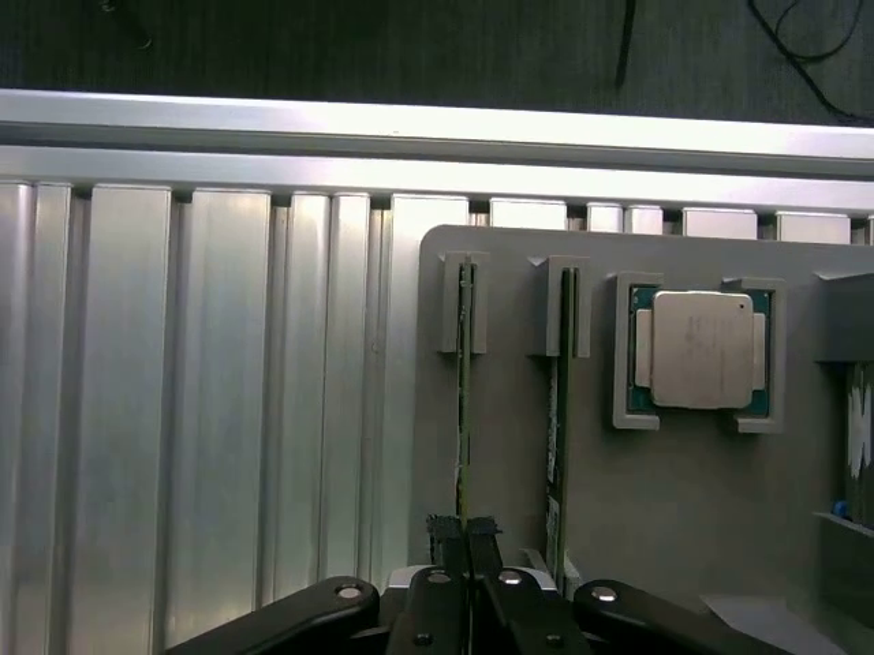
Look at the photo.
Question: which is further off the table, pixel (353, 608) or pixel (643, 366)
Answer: The one that's higher is pixel (353, 608).

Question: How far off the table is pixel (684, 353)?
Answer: Measured up from the table, pixel (684, 353) is at 23mm.

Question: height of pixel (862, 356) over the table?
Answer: Relative to the table, the height of pixel (862, 356) is 28mm.

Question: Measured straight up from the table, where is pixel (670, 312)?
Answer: Relative to the table, the height of pixel (670, 312) is 22mm.

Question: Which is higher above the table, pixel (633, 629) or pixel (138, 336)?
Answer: The one that's higher is pixel (633, 629).

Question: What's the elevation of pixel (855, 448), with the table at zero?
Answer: Measured up from the table, pixel (855, 448) is at 19mm.

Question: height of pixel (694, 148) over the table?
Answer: Pixel (694, 148) is 0mm above the table.

